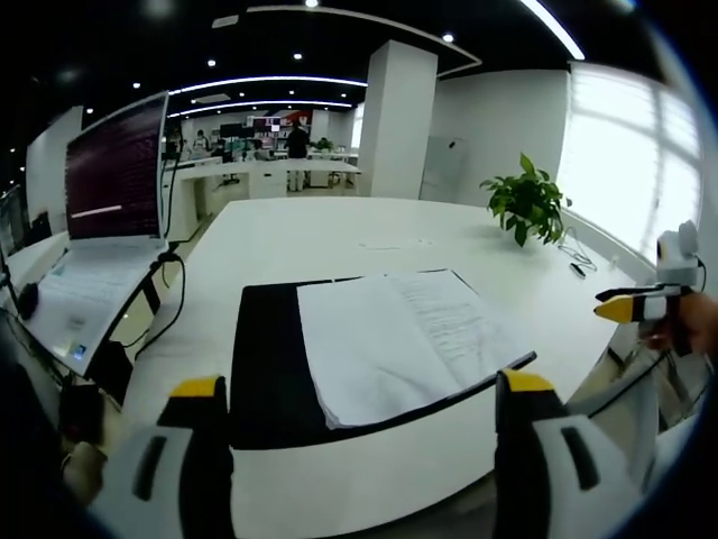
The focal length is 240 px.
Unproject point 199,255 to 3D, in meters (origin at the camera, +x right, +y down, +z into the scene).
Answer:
(-0.434, -0.036, 0.522)

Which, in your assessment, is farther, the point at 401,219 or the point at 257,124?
the point at 257,124

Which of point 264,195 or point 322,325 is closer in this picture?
point 322,325

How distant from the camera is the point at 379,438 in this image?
0.710 ft

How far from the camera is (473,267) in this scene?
0.612 meters

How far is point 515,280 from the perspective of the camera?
1.901 feet

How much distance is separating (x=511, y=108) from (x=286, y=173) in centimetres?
287.9

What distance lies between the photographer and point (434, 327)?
37.6 centimetres

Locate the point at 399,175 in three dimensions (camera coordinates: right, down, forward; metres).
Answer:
(0.502, -1.229, 2.917)

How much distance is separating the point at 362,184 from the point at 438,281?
279.6 centimetres

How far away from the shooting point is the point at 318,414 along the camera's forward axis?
0.776ft

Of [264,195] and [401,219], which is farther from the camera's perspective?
[264,195]

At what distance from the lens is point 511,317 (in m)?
0.428

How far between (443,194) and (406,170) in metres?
0.855

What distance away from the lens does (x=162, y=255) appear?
0.847 feet

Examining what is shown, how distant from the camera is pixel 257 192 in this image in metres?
2.135

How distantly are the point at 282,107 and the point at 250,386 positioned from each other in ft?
24.583
